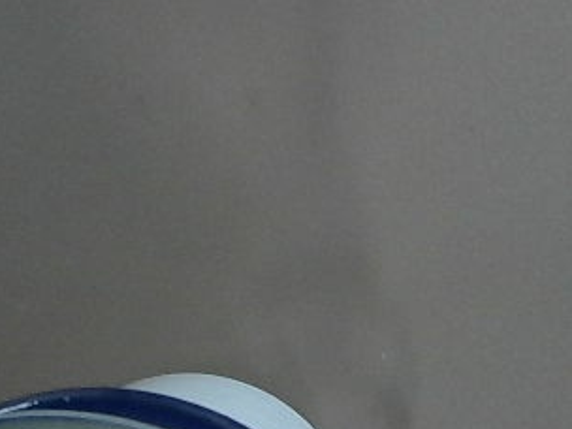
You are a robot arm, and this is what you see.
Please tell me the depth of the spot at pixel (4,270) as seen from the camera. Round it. roughly 27 cm
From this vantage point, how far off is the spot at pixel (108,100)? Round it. roughly 27 cm
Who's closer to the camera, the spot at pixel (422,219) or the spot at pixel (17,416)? the spot at pixel (17,416)
